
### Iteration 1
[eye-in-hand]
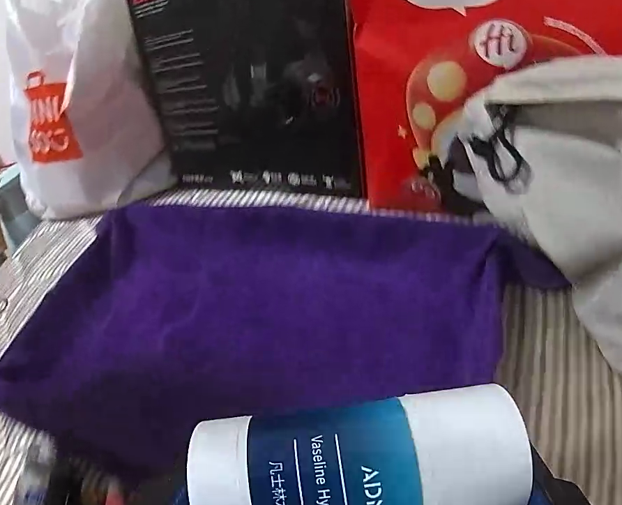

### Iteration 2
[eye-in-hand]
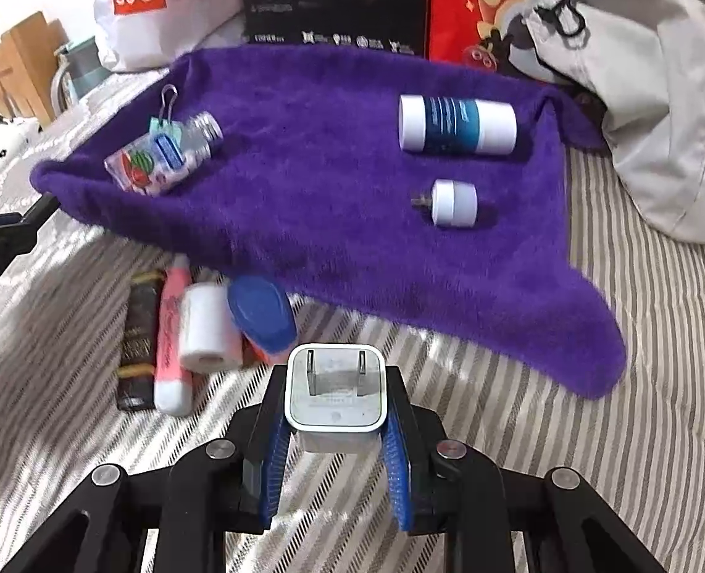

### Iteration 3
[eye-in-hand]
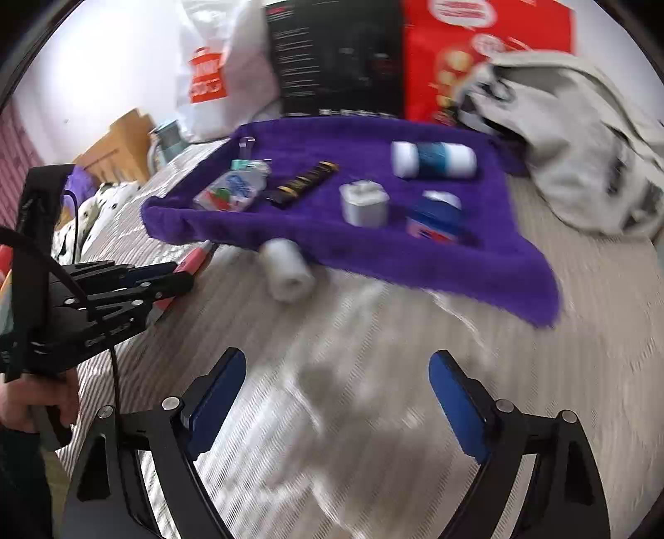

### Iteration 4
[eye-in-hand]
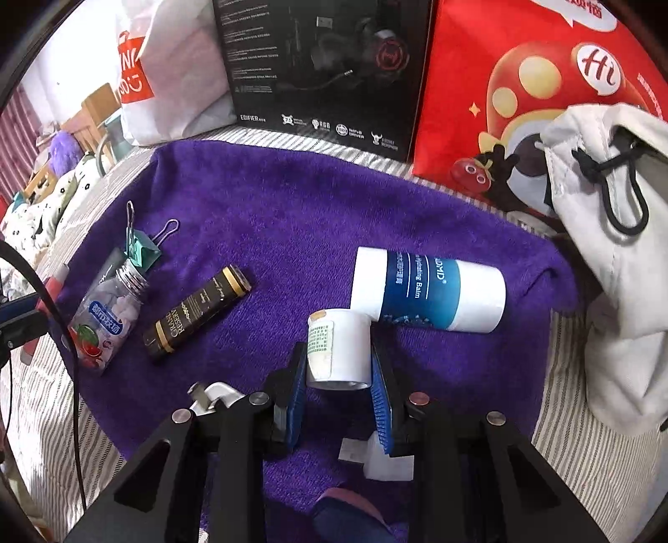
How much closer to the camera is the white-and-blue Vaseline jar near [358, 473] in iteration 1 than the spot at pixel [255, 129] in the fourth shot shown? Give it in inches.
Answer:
7 inches
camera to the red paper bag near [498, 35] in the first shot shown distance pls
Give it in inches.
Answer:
about 9 inches
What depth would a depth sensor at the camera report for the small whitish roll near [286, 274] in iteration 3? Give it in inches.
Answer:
about 6 inches
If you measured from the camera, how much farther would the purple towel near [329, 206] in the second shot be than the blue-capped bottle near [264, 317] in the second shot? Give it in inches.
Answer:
about 3 inches
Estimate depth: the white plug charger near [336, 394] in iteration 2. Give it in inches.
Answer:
about 4 inches
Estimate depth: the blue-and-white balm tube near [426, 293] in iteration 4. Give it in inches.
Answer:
about 4 inches
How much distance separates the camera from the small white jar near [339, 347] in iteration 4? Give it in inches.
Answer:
about 4 inches
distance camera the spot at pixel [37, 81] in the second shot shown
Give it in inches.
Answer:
about 22 inches
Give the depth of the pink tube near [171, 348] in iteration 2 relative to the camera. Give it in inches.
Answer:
about 6 inches
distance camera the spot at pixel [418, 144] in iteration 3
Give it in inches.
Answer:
about 8 inches
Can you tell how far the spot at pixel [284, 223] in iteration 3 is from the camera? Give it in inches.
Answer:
about 6 inches
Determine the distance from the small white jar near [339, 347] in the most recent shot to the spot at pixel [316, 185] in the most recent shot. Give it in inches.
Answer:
about 4 inches
